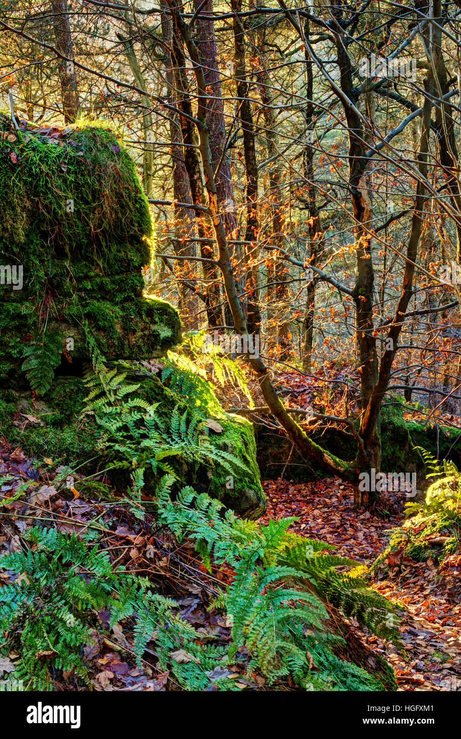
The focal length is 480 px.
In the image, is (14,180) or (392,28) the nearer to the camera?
(14,180)

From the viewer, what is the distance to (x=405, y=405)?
906 cm

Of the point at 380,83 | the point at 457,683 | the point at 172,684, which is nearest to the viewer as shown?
the point at 172,684

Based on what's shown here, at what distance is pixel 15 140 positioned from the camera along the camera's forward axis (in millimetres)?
3549

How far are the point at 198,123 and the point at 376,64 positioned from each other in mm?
3111

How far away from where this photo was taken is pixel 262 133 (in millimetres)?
12000

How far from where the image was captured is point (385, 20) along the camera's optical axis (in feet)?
26.3

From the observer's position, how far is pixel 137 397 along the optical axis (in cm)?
371

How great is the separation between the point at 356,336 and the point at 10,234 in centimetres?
562

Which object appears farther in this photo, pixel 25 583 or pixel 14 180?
pixel 14 180

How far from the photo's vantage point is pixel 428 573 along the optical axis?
500cm

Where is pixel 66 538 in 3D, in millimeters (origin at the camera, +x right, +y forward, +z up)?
(-877, 2553, -905)

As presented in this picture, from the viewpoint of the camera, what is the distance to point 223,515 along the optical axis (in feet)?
11.9

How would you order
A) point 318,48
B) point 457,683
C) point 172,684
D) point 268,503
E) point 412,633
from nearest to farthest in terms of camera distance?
point 172,684 → point 457,683 → point 412,633 → point 268,503 → point 318,48

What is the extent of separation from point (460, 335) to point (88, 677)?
32.2 ft

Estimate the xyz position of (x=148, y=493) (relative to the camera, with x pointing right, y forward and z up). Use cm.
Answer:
(-58, 336, -88)

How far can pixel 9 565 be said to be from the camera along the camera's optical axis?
2.22 meters

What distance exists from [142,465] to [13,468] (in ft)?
2.76

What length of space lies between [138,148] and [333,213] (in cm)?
974

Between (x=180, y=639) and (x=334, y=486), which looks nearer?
(x=180, y=639)

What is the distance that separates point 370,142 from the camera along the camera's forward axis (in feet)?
28.5

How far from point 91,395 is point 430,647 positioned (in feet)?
10.9

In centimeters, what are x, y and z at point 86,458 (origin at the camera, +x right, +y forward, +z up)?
(-100, 332, -62)
